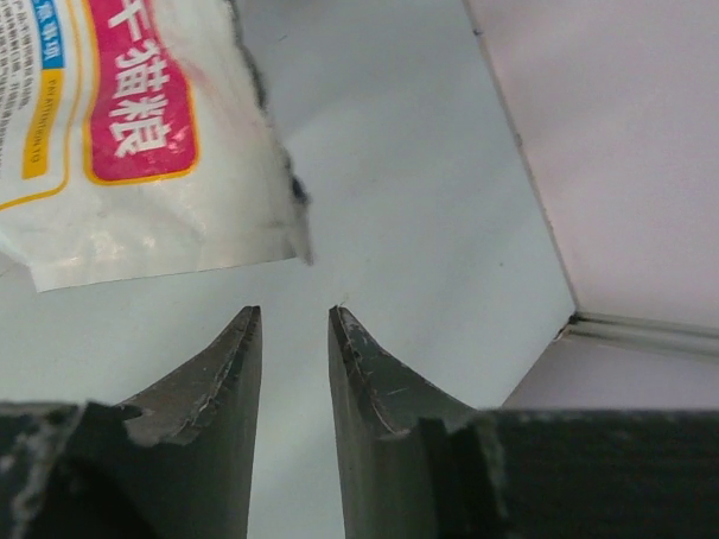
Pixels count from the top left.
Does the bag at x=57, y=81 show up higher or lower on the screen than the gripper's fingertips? higher
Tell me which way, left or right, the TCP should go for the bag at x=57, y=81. left
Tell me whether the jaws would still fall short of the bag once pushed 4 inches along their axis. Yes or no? no
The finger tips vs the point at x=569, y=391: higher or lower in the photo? higher
